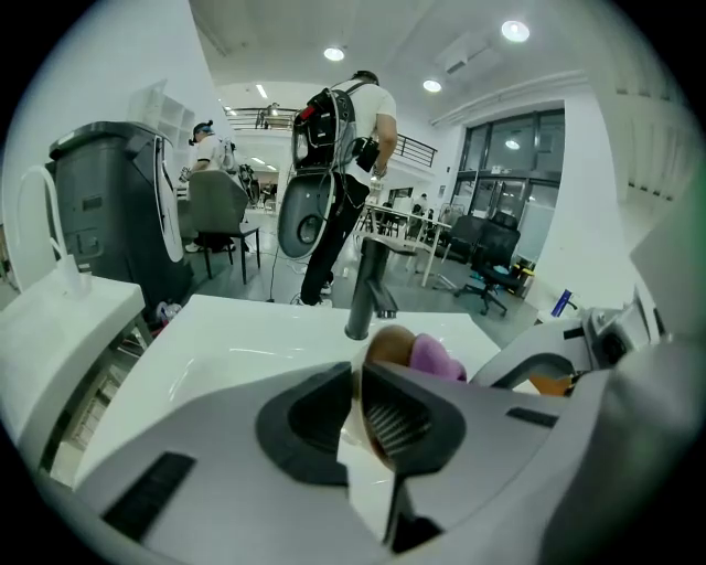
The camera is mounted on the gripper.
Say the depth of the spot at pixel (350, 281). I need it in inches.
59.9in.

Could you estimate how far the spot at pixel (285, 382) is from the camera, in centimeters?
7.1cm.

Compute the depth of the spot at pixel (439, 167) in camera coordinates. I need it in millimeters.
4418mm.

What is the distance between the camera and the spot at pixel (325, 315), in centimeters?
31.5cm.

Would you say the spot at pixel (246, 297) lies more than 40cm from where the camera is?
Yes.

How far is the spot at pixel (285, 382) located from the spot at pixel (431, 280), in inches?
83.7in.

